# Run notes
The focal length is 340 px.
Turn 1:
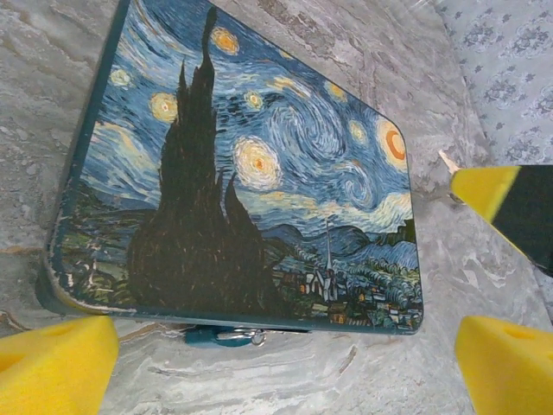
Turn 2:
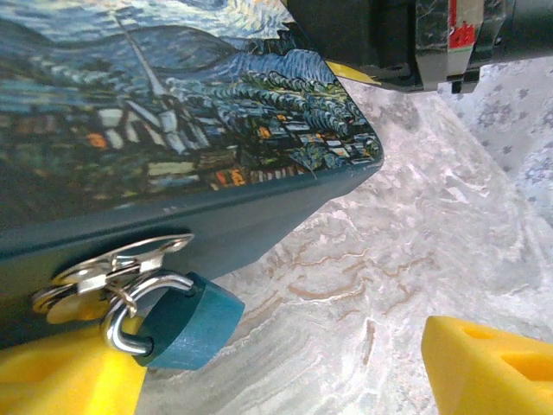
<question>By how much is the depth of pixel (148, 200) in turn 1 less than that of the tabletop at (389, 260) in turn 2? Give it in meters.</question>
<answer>0.109 metres</answer>
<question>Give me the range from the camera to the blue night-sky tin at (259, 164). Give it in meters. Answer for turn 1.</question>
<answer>0.136 metres</answer>
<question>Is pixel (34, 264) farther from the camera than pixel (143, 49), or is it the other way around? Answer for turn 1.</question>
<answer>pixel (34, 264)</answer>
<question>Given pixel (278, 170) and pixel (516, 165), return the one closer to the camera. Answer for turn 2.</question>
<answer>pixel (278, 170)</answer>
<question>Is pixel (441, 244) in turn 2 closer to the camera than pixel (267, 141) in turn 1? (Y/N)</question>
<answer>N</answer>
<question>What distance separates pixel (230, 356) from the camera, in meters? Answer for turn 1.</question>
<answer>0.185 metres</answer>
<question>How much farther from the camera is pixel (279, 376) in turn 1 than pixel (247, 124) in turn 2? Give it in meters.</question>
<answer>0.127 metres</answer>
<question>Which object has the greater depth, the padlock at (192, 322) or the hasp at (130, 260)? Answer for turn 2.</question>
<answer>the padlock</answer>
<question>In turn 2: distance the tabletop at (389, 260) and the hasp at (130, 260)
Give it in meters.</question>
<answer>0.184 metres</answer>
